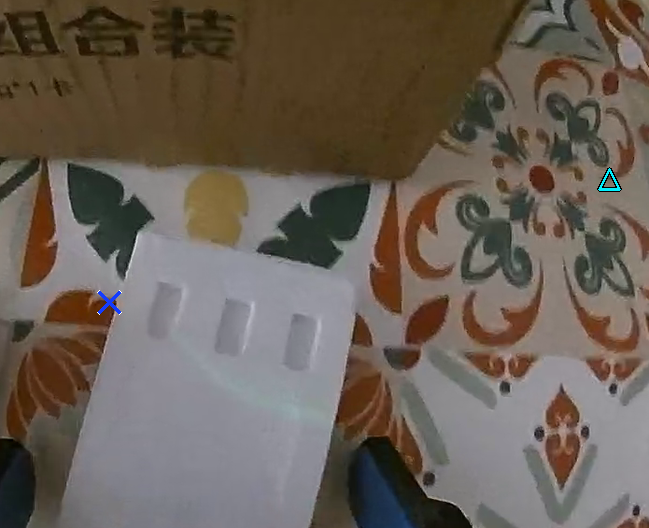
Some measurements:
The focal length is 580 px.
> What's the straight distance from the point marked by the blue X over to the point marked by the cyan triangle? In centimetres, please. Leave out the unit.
15.1
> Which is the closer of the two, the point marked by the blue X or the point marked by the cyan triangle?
point marked by the blue X
